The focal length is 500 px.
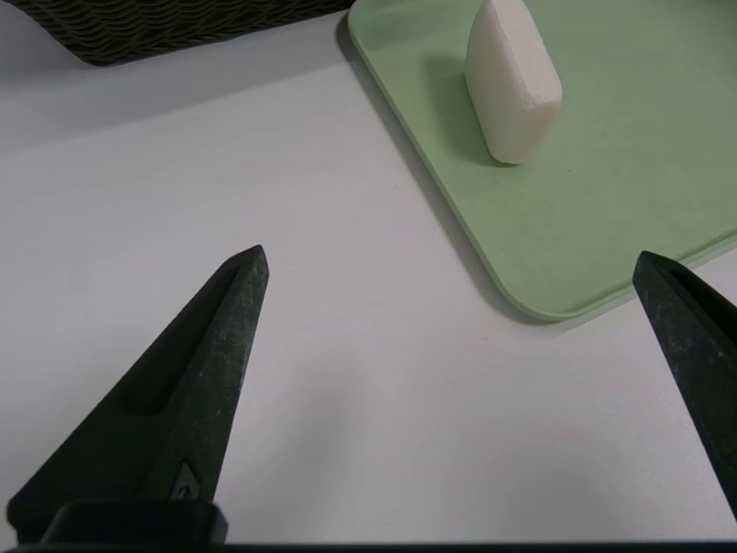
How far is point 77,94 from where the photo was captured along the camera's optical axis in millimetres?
321

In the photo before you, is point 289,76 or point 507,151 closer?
point 507,151

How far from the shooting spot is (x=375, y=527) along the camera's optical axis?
0.22m

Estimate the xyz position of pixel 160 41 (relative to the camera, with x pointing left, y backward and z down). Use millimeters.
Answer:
(132, -327, -150)

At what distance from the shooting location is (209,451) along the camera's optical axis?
89 millimetres

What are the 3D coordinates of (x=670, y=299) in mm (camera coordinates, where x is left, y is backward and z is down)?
(-65, -101, 5)

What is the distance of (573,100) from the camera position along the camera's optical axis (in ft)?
1.08

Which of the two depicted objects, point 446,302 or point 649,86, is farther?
point 649,86

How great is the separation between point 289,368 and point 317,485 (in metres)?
0.06

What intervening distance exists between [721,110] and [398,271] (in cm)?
26.8

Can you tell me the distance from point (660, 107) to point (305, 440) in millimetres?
320

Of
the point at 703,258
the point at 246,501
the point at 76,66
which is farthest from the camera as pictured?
the point at 76,66

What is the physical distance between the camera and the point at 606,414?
24.3 cm

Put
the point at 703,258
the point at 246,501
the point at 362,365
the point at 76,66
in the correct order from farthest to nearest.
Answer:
the point at 76,66 > the point at 703,258 > the point at 362,365 > the point at 246,501

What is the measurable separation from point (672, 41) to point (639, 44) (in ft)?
0.10

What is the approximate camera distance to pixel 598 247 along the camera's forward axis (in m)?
0.28

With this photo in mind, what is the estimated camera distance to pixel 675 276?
10.5 cm

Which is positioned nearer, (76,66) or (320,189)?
(320,189)

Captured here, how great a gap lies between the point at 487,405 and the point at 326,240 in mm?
125

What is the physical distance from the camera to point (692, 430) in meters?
0.24

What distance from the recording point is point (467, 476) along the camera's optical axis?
23.0 cm

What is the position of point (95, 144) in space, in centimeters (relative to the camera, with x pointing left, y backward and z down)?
(16.1, -30.6, -7.8)

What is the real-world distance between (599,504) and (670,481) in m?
0.04
